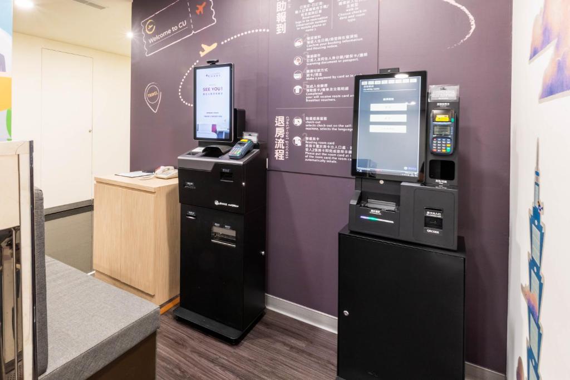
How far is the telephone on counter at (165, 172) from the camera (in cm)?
297.7
